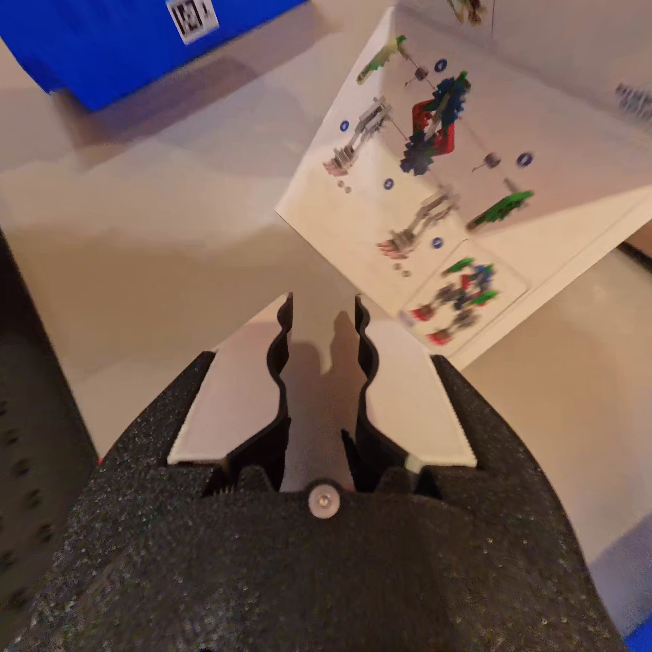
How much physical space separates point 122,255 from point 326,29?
309 mm

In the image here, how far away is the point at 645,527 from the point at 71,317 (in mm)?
405

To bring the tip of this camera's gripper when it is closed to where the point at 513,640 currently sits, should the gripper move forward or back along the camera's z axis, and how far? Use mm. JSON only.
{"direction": "back", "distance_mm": 115}

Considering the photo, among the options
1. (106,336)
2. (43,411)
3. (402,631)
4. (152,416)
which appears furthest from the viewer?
(106,336)

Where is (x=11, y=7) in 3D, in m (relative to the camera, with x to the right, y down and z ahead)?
(-0.230, -0.233, 0.200)

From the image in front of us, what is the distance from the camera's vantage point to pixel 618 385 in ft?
0.573

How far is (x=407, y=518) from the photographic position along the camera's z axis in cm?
4.9

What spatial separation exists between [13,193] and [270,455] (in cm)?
37.0

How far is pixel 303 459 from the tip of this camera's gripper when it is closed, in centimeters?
10.5

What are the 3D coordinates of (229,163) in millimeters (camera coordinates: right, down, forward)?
(-88, -147, 248)

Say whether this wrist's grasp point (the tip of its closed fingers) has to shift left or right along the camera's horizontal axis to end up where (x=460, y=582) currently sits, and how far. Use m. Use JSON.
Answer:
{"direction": "right", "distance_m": 0.020}

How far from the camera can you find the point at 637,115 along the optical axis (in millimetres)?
91

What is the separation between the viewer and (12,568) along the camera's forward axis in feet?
0.504

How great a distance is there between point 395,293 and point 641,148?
0.362ft

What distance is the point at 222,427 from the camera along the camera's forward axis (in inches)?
2.70

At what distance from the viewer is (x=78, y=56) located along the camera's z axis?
0.239 m

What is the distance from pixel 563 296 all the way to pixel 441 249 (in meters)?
0.118

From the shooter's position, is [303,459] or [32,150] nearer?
[303,459]

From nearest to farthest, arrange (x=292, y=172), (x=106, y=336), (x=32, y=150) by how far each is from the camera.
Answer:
(x=106, y=336), (x=292, y=172), (x=32, y=150)

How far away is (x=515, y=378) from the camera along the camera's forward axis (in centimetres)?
18.1

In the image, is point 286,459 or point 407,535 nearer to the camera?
point 407,535

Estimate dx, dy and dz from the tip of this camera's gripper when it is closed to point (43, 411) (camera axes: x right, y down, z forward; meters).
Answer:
(-0.189, 0.072, 0.030)

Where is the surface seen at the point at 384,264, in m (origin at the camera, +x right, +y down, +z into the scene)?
(0.037, -0.039, 0.172)

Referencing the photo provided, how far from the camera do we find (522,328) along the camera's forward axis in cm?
18.9

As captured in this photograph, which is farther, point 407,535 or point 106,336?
point 106,336

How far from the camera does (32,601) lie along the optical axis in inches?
5.84

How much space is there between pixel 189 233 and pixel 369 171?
0.156m
